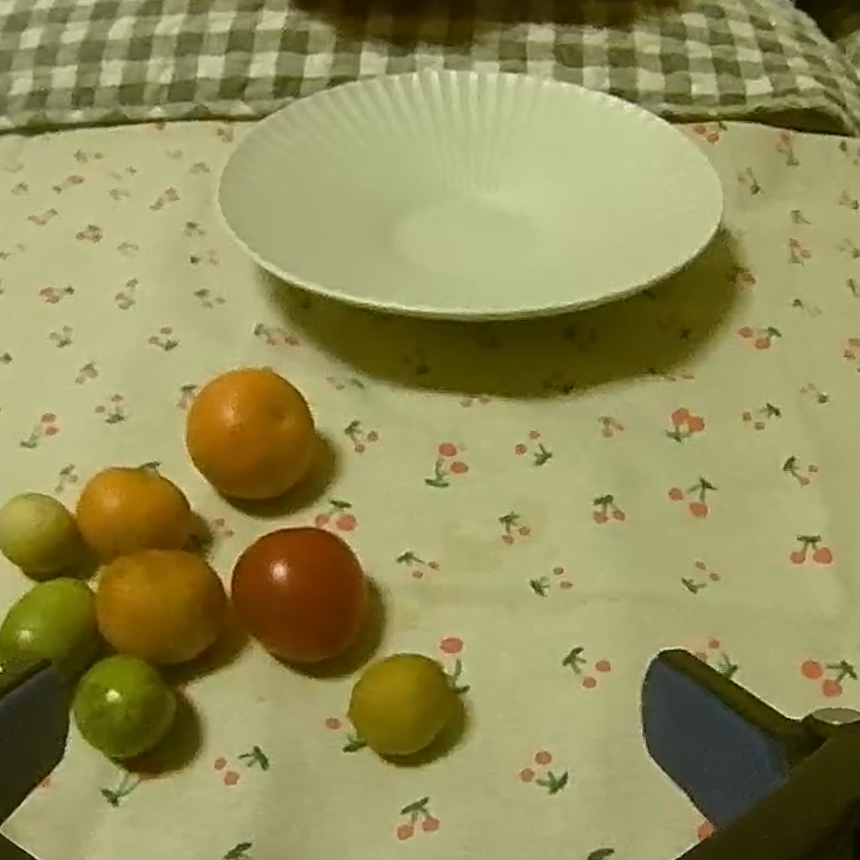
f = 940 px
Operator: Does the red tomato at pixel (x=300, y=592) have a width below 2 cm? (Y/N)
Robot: N
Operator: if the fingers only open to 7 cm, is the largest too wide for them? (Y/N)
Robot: N
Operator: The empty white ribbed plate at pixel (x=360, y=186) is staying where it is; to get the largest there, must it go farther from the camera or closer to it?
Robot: farther
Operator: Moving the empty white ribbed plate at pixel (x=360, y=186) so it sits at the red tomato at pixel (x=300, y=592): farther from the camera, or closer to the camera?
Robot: closer
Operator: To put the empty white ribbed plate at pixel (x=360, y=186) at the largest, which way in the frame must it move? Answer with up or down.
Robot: down
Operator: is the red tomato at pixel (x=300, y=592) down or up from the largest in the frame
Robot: down
